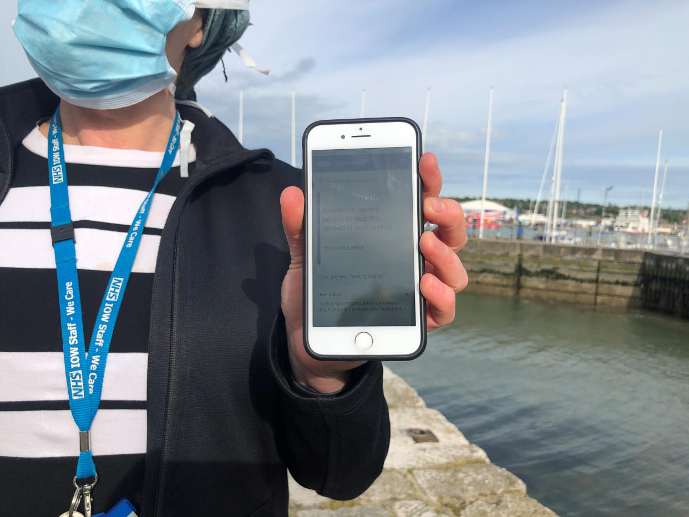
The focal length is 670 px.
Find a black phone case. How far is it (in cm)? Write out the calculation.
Pixel: (306, 232)
Edge pixels: (358, 118), (364, 358)
Apparent size = √((364 − 358)² + (358 − 118)²) = 240 px
Physical size ≈ 13.8 cm
Depth = focal length × physical size ÷ apparent size = 670 × 13.8 ÷ 240 = 38.5 cm
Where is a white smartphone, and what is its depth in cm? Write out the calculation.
Pixel: (362, 240)
Edge pixels: (360, 120), (364, 358)
Apparent size = √((364 − 360)² + (358 − 120)²) = 238 px
Physical size ≈ 14.1 cm
Depth = focal length × physical size ÷ apparent size = 670 × 14.1 ÷ 238 = 39.7 cm
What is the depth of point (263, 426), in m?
0.44
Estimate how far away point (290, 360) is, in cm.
41.3
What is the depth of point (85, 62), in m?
0.49
